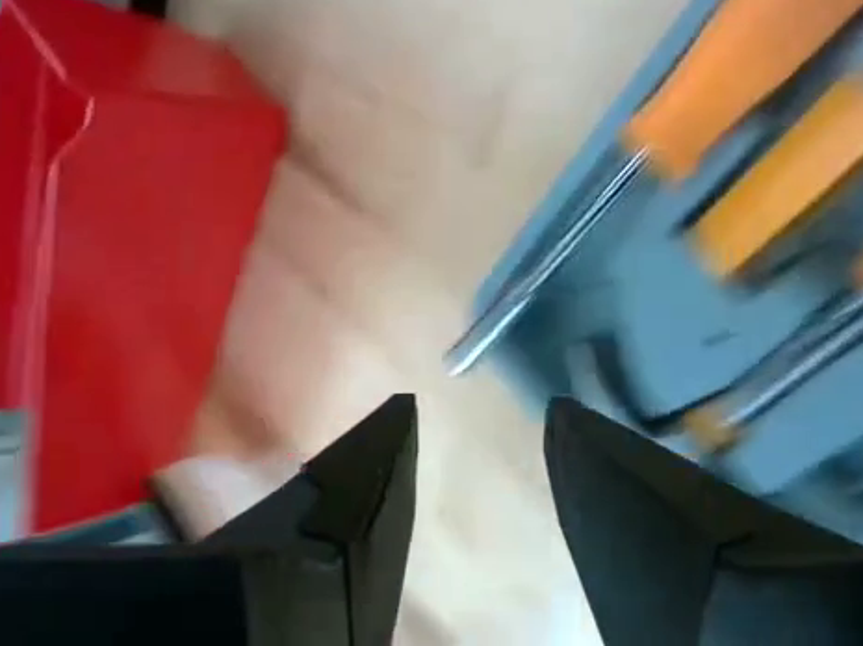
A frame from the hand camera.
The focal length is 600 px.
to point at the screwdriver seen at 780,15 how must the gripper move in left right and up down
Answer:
Move 6.5 centimetres to the right and 7.3 centimetres up.
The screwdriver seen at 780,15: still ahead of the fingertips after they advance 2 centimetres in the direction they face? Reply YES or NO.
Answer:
YES.
